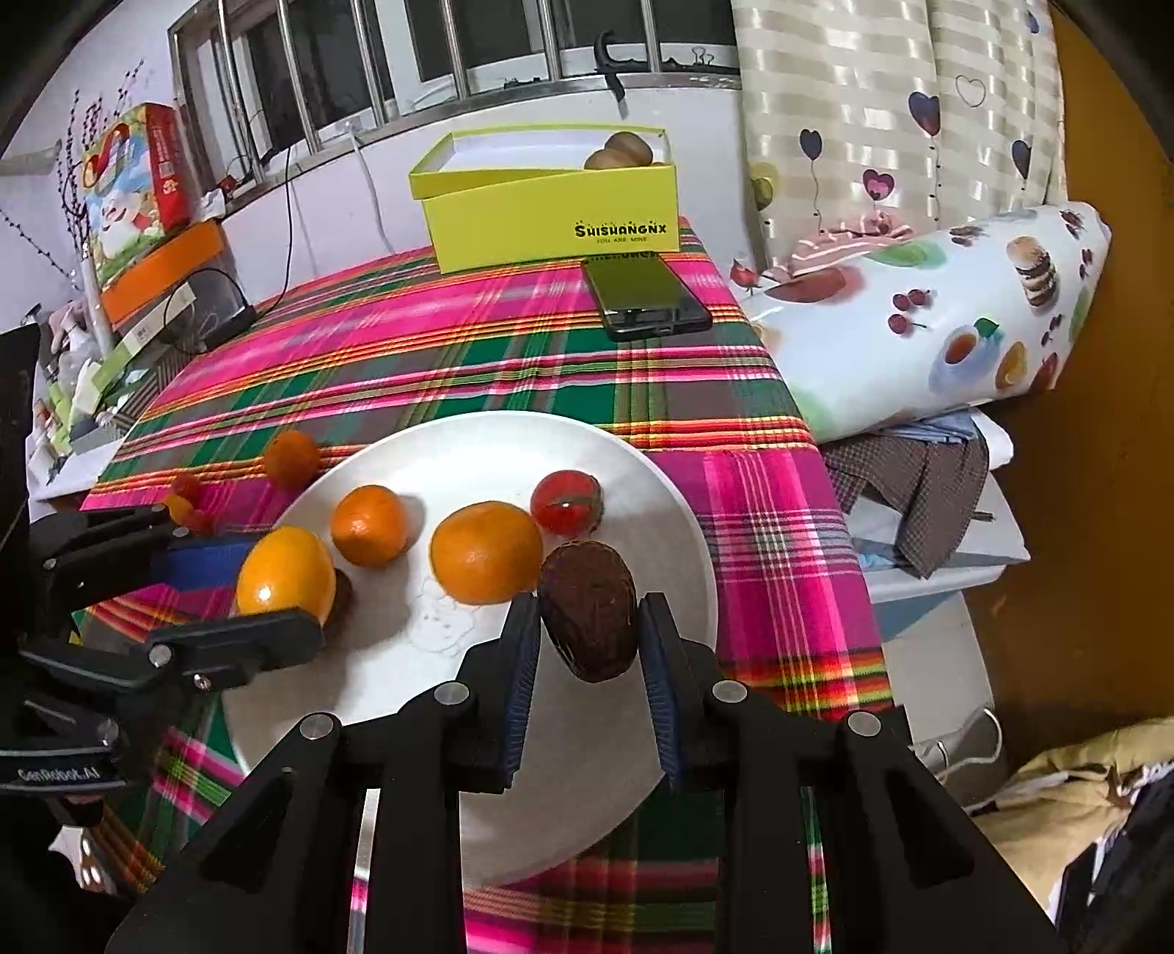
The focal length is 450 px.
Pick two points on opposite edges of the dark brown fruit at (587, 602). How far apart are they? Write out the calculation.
True size ≈ 4.0 cm
Edges: (578, 542), (600, 682)
Size in the image = √((600 − 578)² + (682 − 542)²) = 142 px
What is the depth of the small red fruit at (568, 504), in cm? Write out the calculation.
True size ≈ 2.9 cm
Edges: (530, 504), (603, 504)
Size in the image = 603 − 530 = 73 px
Depth = focal length × true size / size in the image = 450 × 2.9 / 73 = 17.9 cm
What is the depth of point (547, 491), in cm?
17.3
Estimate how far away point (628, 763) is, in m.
0.112
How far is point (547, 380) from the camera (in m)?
0.267
